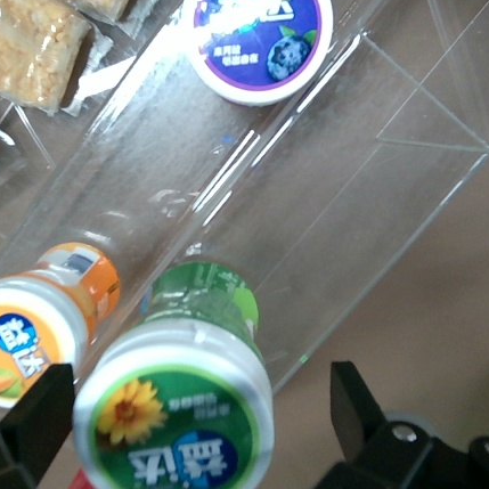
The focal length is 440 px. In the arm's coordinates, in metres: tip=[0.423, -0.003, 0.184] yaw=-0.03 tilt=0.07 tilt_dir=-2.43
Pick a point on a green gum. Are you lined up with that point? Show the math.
Green gum: pixel (174, 413)
Spot straight below the gripper: (206, 367)
Error right in the image ≈ -0.004 m
Error up in the image ≈ 0.008 m (measured in the arm's xy plane; from this camera angle, the point appears below the landing spot)
Image right, in the arm's axes = (cos(yaw), sin(yaw)) = (cos(-0.03), sin(-0.03)) = (1.000, -0.030)
Image up, in the arm's axes = (-sin(yaw), cos(yaw)) = (0.030, 1.000)
Move = error right · image right + error up · image up = -0.004 · (1.000, -0.030) + 0.008 · (0.030, 1.000) = (-0.004, 0.008) m
Goal = tip + move = (0.423, -0.003) + (-0.004, 0.008) = (0.419, 0.005) m
Length of the move = √((-0.004)² + 0.008²) = 0.009 m
Lined up (within 0.02 m)? 0.009 < 0.02, so yes
